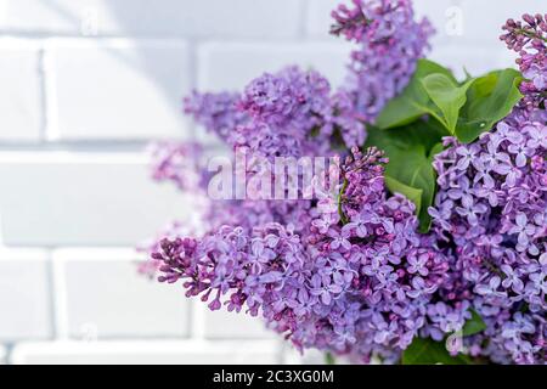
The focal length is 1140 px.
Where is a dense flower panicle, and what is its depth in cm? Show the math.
Location: (327, 271)
Opposite edges: (152, 257), (451, 276)
Size in the image = √((451 − 152)² + (276 − 257)²) = 300 px
True size ≈ 15.3 cm
Depth = focal length × true size / size in the image = 1140 × 15.3 / 300 = 58.1 cm
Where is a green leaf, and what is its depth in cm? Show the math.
Location: (411, 162)
Opposite edges: (404, 127), (426, 231)
Size in the image = √((426 − 404)² + (231 − 127)²) = 106 px
True size ≈ 6.1 cm
Depth = focal length × true size / size in the image = 1140 × 6.1 / 106 = 65.6 cm
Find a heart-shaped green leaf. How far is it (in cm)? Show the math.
Location: (412, 99)
Opposite edges: (384, 129), (441, 66)
Size in the image = √((441 − 384)² + (129 − 66)²) = 85 px
True size ≈ 5.0 cm
Depth = focal length × true size / size in the image = 1140 × 5.0 / 85 = 67.1 cm
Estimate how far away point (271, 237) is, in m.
0.564
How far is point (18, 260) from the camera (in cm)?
84.8
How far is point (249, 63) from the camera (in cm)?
82.7
